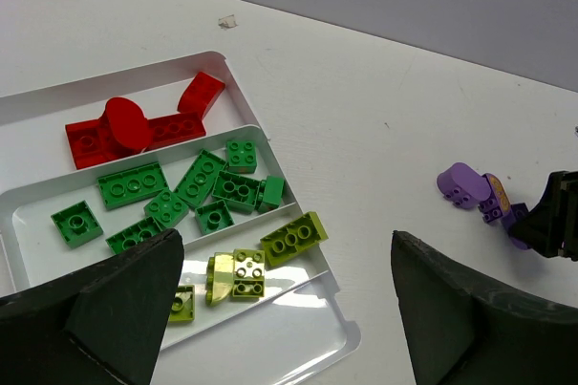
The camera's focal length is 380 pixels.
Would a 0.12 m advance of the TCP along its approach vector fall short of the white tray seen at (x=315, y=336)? no
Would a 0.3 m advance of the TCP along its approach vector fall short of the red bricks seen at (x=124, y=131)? no
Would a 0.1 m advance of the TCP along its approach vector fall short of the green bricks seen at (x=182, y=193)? yes
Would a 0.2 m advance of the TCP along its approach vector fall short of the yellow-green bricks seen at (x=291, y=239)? no
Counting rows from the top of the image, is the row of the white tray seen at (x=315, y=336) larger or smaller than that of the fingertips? The row number is larger for the white tray seen at (x=315, y=336).
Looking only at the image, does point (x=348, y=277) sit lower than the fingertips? Yes.
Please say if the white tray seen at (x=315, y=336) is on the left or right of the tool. The answer is right.
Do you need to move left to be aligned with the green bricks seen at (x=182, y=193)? yes
